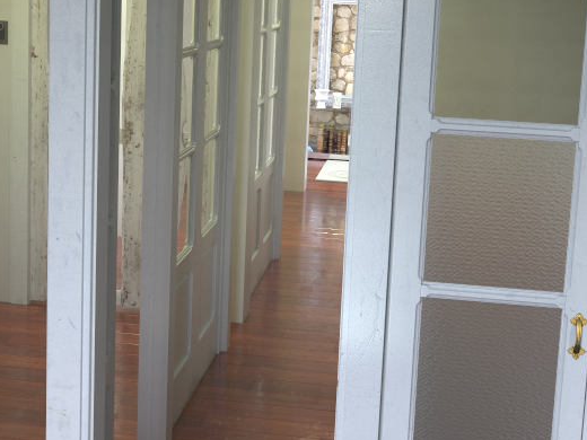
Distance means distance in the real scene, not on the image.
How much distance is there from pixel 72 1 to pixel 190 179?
1.94 meters

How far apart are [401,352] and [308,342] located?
2.86 metres

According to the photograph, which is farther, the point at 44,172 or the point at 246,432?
the point at 44,172

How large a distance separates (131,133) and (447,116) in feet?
11.0

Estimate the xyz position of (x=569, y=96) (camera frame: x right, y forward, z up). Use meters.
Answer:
(0.68, 2.45, 0.31)

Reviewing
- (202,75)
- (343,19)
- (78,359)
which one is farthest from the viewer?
(343,19)

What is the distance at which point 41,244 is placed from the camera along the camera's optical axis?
5.82 meters

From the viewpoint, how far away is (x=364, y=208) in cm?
257

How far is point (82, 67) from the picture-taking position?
102 inches

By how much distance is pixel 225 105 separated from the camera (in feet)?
16.3

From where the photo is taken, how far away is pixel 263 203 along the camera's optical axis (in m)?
6.41

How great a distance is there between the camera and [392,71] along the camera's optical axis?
247cm

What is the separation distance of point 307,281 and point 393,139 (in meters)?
4.07

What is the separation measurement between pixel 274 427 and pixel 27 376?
4.17 ft

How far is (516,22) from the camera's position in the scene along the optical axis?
243 centimetres

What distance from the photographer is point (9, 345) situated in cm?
526

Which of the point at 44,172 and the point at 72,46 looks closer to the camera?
the point at 72,46

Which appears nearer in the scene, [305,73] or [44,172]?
[44,172]

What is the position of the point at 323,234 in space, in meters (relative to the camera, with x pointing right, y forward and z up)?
(0.23, 7.72, -0.10)

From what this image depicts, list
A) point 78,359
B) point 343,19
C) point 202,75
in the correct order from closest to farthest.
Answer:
point 78,359 < point 202,75 < point 343,19

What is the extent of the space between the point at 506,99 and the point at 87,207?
1133 mm

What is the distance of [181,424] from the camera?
4465 millimetres

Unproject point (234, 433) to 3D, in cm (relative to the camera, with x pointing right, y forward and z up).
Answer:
(-25, 440, -91)
